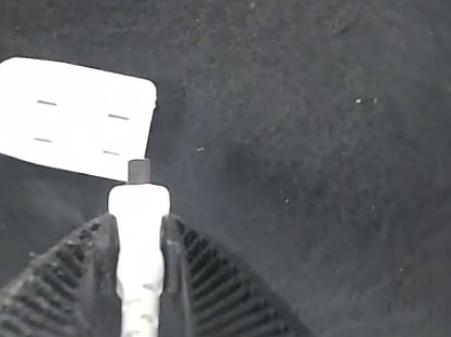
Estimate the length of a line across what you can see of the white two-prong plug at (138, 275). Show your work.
Physical size ≈ 1.2 cm
Opposite edges: (116, 275), (163, 275)
Size in the image = 163 - 116 = 47 px
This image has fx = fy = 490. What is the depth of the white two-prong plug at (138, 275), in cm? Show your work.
Depth = focal length × physical size / size in the image = 490 × 1.2 / 47 = 12.5 cm
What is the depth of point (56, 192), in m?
0.17
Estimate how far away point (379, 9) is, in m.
0.15
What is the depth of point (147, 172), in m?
0.14
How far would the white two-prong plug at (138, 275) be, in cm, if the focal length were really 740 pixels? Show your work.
Depth = focal length × physical size / size in the image = 740 × 1.2 / 47 = 18.9 cm
